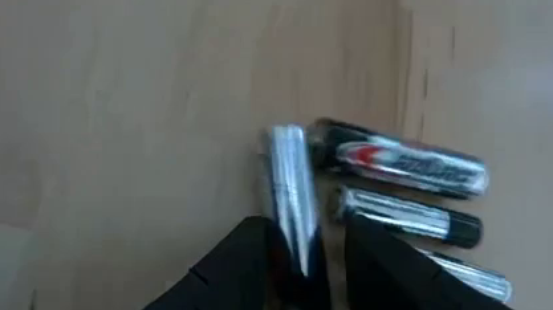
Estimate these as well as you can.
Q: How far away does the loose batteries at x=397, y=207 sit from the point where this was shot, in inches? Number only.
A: 4.6
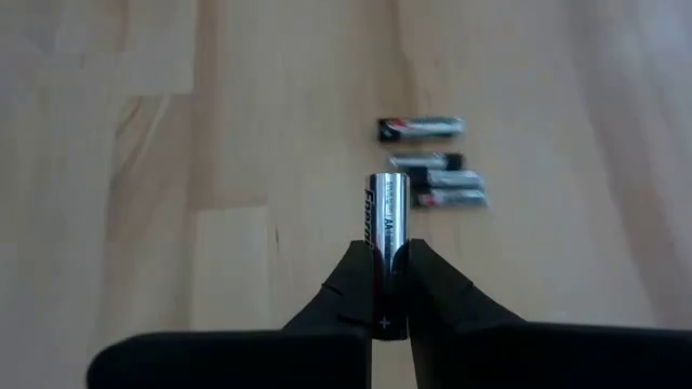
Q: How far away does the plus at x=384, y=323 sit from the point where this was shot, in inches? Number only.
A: 3.6
